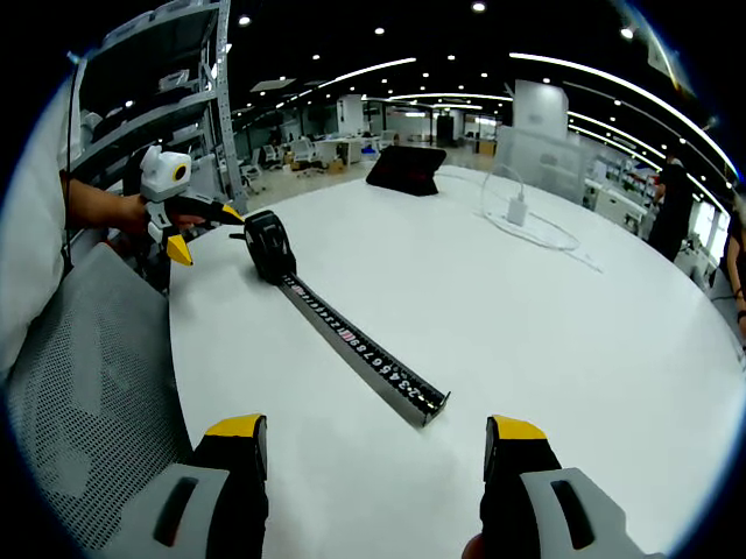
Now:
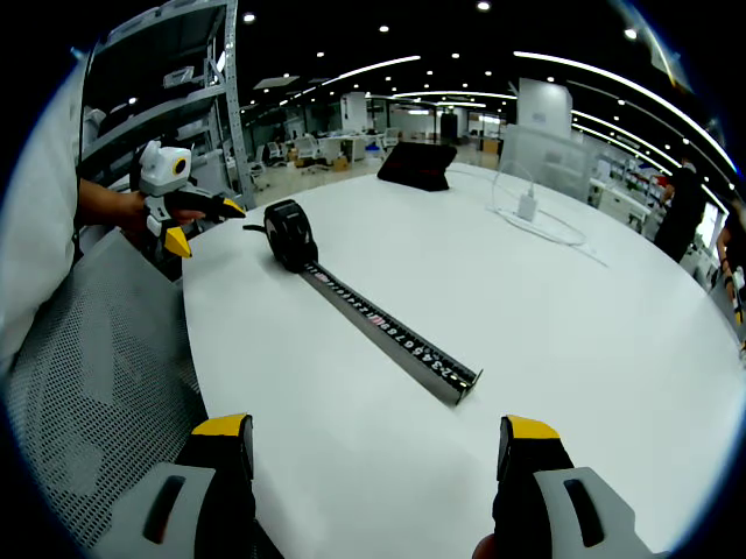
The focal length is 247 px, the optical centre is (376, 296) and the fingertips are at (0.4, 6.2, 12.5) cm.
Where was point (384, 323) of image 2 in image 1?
[354, 339]
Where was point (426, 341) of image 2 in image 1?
[394, 359]
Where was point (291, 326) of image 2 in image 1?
[266, 340]
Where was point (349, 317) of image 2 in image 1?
[321, 332]
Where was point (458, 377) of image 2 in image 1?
[425, 398]
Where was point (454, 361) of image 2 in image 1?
[422, 381]
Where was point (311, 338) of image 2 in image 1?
[284, 352]
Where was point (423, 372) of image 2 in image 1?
[390, 391]
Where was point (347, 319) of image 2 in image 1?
[320, 334]
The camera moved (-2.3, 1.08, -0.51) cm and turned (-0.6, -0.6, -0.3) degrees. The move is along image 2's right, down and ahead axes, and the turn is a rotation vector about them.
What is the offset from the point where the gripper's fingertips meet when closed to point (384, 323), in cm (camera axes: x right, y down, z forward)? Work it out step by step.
Same point in image 1: (354, 339)
Lens distortion: small
With the camera's turn undone = (354, 339) rotated by (0.6, 0.6, 0.3) degrees = (356, 336)
Parallax in x = 356 - 384 = -28 px
Pixels from centre = 356 - 376 = -20 px
Depth = (focal length * move right - pixels from centre * move ahead) / parallax = (247 * (-2.3) - (-20) * (-0.51)) / (-28) = (-568.1 - 10.2) / (-28) = -578.3 / (-28) = 20.7 cm
Right of the camera = (x - centre x) * depth / focal length = (384 - 376) * 20.7 / 247 = 0.7 cm
Down from the camera = (y - centre y) * depth / focal length = (323 - 296) * 20.7 / 247 = 2.3 cm
Offset = (right, down, depth) - fingertips = (0.7, 2.3, 20.7) - (0.4, 6.2, 12.5) = (0.3, -3.9, 8.2) cm
Would the fingertips close on that exact spot? no
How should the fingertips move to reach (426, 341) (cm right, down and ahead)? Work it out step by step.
Same point in image 1: (394, 359)
Lens distortion: small
With the camera's turn undone = (394, 359) rotated by (0.6, 0.6, 0.3) degrees = (396, 356)
Parallax in x = 396 - 426 = -30 px
Pixels from centre = 396 - 376 = 20 px
Depth = (focal length * move right - pixels from centre * move ahead) / parallax = (247 * (-2.3) - 20 * (-0.51)) / (-30) = (-568.1 - (-10.2)) / (-30) = -557.9 / (-30) = 18.6 cm
Right of the camera = (x - centre x) * depth / focal length = (426 - 376) * 18.6 / 247 = 3.8 cm
Down from the camera = (y - centre y) * depth / focal length = (341 - 296) * 18.6 / 247 = 3.4 cm
Offset = (right, down, depth) - fingertips = (3.8, 3.4, 18.6) - (0.4, 6.2, 12.5) = (3.4, -2.8, 6.1) cm
Would the fingertips close on that exact spot? no
